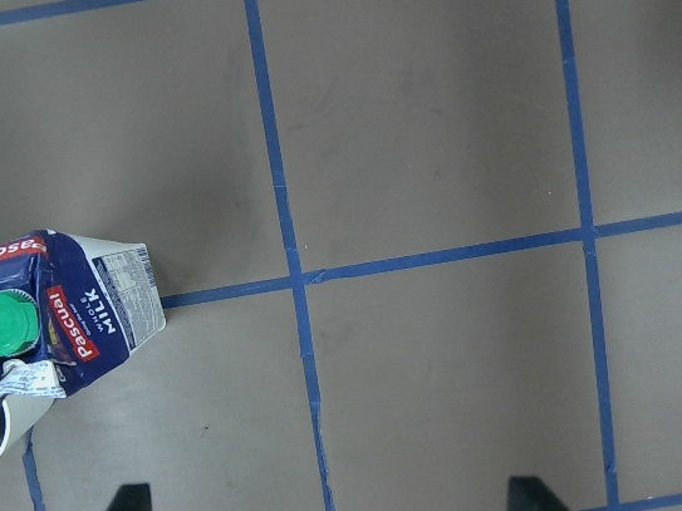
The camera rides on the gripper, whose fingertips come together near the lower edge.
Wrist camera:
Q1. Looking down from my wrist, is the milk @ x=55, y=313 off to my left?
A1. yes

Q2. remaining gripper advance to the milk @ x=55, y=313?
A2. 147 mm

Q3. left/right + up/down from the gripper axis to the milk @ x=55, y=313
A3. 131 mm left and 29 mm up

